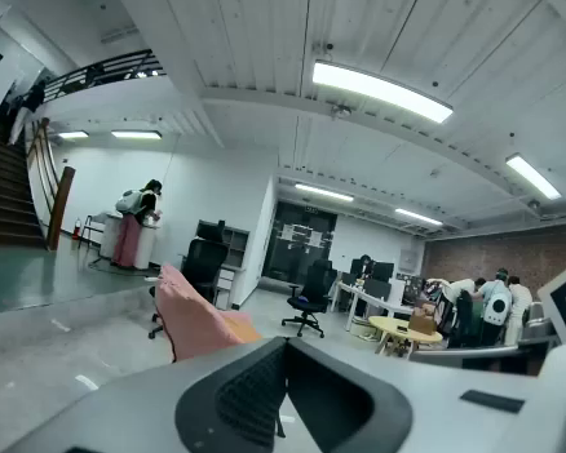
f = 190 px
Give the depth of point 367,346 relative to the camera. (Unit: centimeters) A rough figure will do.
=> About 245 cm from the camera.
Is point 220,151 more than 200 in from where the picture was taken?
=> No
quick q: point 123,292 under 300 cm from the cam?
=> Yes
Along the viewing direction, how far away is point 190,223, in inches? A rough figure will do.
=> About 123 in from the camera.
